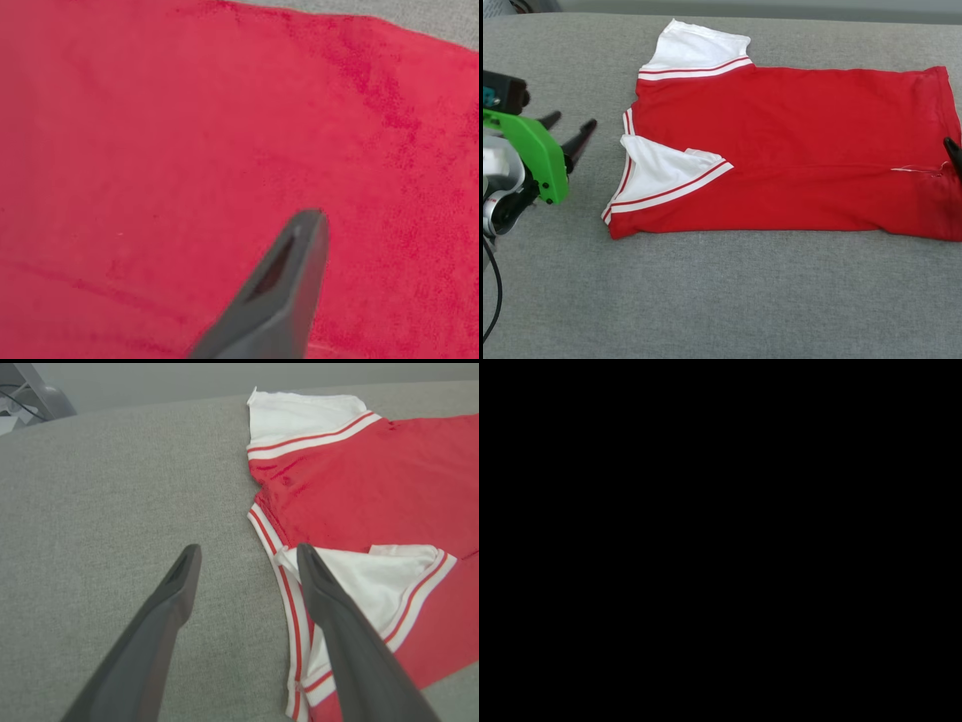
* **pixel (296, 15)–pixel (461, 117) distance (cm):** 10.0
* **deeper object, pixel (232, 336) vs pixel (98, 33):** pixel (98, 33)
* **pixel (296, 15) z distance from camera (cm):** 27.4
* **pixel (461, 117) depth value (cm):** 21.4
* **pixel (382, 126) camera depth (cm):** 22.3
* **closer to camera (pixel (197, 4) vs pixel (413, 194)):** pixel (413, 194)
